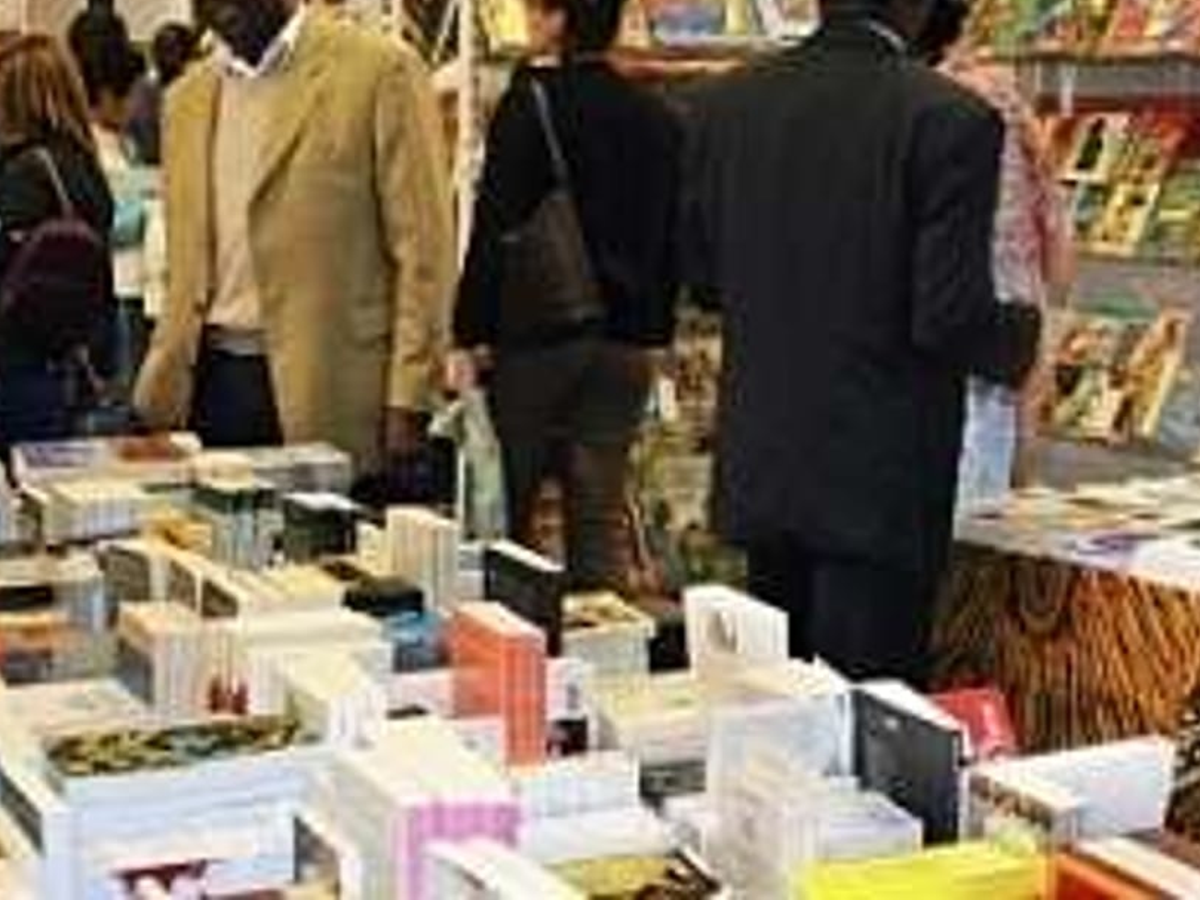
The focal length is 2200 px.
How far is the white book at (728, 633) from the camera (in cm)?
190.2
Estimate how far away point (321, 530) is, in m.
2.56
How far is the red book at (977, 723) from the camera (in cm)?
178.5
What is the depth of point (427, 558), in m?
2.28
